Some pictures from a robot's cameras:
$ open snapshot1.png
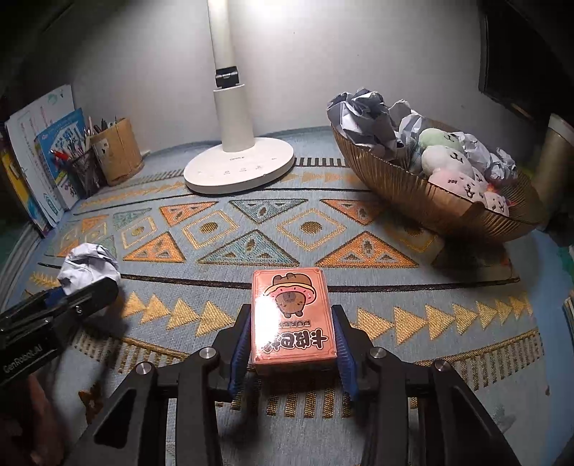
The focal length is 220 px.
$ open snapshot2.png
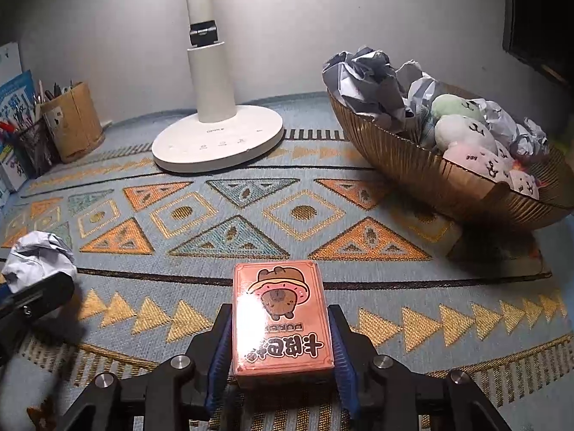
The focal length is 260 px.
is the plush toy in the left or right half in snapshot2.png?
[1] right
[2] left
1
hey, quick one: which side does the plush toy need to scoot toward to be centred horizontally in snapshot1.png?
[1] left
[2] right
1
